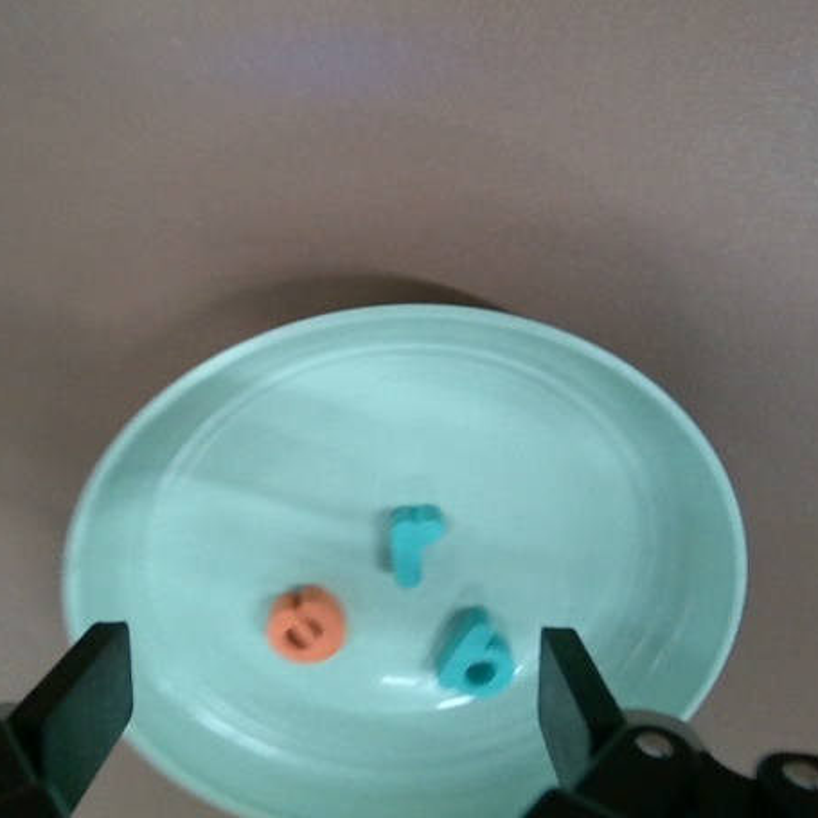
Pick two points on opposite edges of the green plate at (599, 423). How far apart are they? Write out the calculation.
Real size ≈ 19.4 cm
Edges: (65, 561), (746, 561)
Size in pixels = 746 − 65 = 681 px
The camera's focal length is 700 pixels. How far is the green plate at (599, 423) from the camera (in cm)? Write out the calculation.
Depth = focal length × real size ÷ size in pixels = 700 × 19.4 ÷ 681 = 19.9 cm
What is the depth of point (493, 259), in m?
0.190
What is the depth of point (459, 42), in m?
0.169
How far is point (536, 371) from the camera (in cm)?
19.3
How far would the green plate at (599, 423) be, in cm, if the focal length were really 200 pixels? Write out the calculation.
Depth = focal length × real size ÷ size in pixels = 200 × 19.4 ÷ 681 = 5.7 cm
